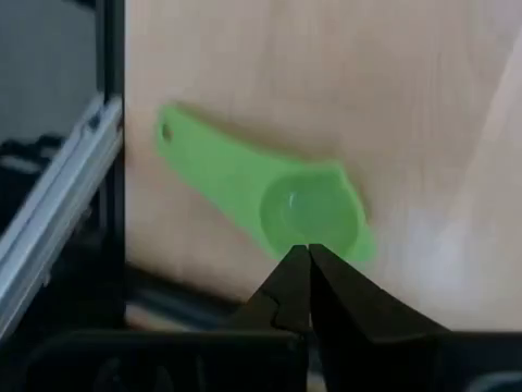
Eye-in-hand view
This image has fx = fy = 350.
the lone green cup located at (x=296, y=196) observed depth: 0.188 m
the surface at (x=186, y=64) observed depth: 0.189 m
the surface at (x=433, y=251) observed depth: 0.174 m
